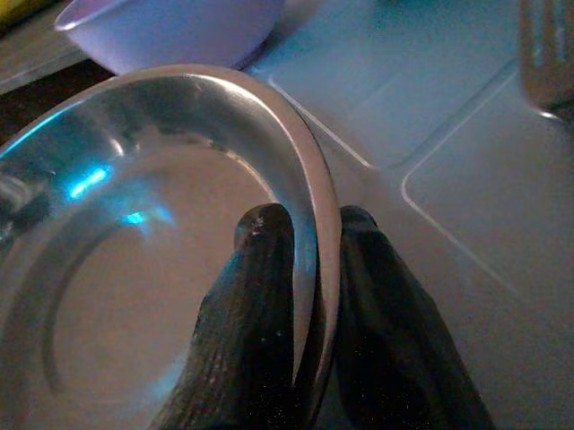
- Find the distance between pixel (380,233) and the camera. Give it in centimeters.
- About 7.4 cm
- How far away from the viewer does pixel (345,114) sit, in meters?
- About 0.137 m
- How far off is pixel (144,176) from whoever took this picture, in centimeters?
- About 16.2 cm
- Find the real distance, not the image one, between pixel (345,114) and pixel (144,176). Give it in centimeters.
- About 9.2 cm
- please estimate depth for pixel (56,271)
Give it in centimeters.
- About 15.9 cm
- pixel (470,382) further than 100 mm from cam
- No
